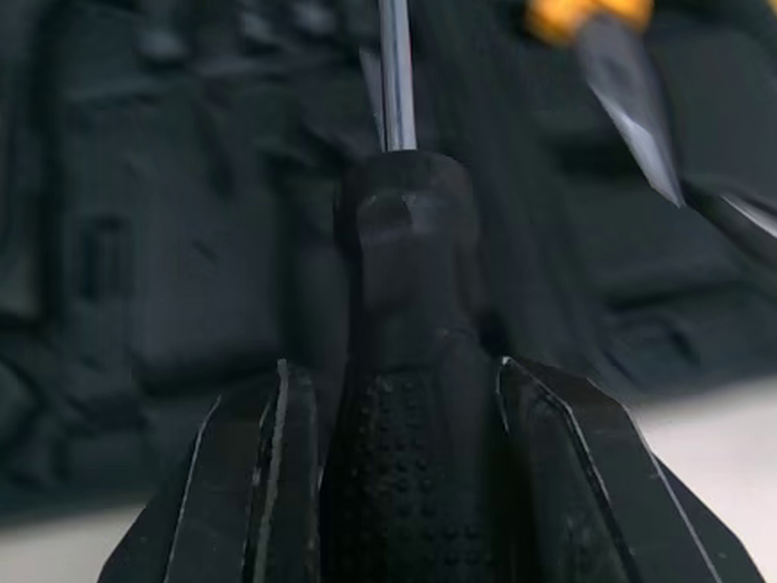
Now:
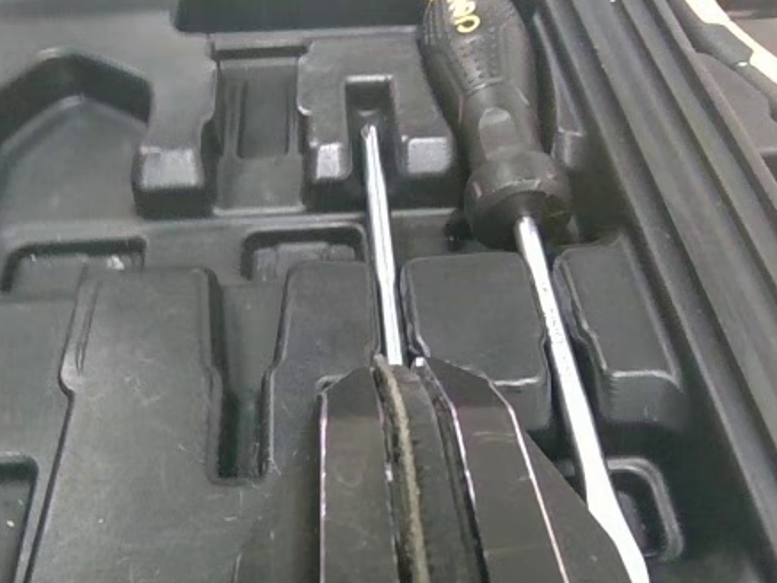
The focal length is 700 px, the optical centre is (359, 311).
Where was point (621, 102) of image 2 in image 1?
out of view
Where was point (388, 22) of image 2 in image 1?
out of view
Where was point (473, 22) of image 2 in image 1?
out of view
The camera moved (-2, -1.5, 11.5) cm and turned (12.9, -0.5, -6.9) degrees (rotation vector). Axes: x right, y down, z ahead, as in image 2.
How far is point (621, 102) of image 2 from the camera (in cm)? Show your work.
Same point in image 1: out of view, so can't triangulate
Depth by eye ≈ 14.1 cm
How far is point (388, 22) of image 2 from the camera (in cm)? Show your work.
Same point in image 1: out of view, so can't triangulate
Depth by eye ≈ 18.8 cm
